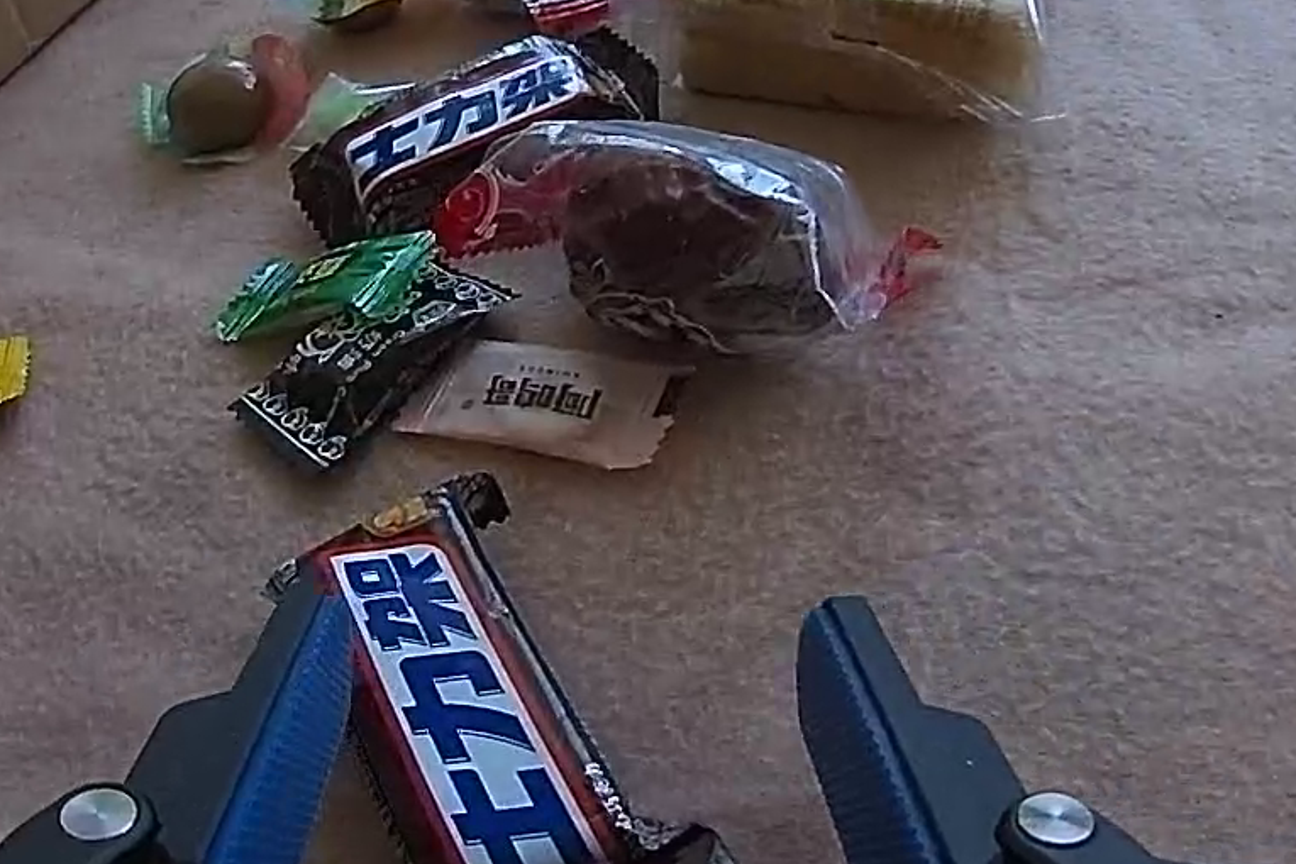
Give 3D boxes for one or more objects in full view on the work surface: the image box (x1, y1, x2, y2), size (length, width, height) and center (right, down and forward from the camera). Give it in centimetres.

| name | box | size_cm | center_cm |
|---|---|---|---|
| brown snack in clear wrapper | [435, 122, 939, 354] | [7.4, 2.4, 3.4] | [0.6, -2.5, 16.5] |

